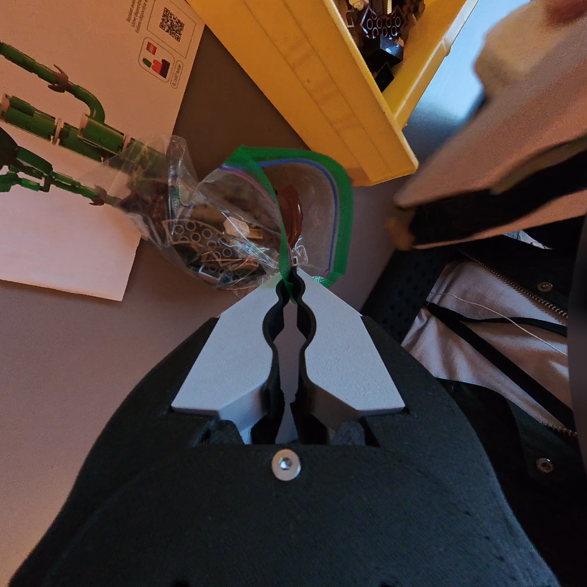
- In terms of distance from the camera, does point (420, 110) exceed point (115, 337)?
- yes
- Distance of the yellow bin seen at (317, 79) from the lens?
- The camera is 14.2 centimetres from the yellow bin seen at (317, 79).
- Compute the depth of point (92, 366) in camera coordinates.
- About 18.2 centimetres from the camera.
- I'd like to know which is nearer the camera: point (513, 408) or point (241, 55).
- That would be point (241, 55).
- What's the spatial distance between point (73, 156) and the yellow bin seen at (317, 79)?
- 15.1 centimetres or so.
- At what distance from the camera does point (73, 156) appear?
- That's 14.6 centimetres.
- In the actual world, point (513, 408) is how far from point (118, 153)?
- Roughly 40.4 centimetres in a straight line.
